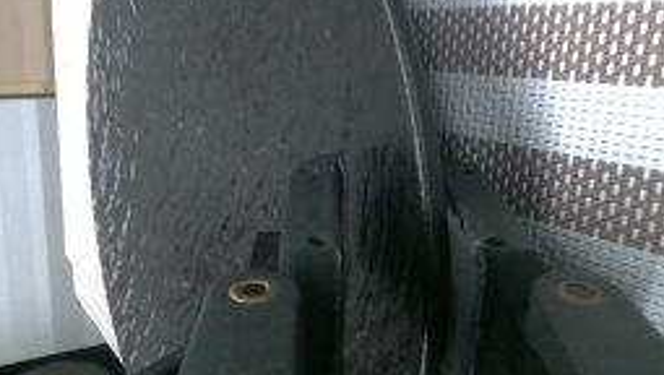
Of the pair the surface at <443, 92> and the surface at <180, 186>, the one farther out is the surface at <180, 186>.
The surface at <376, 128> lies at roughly 9.2 centimeters from the camera.
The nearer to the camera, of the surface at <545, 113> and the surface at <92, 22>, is the surface at <545, 113>.
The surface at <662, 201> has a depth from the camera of 7.8 centimeters.
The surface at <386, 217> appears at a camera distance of 8.9 centimeters.
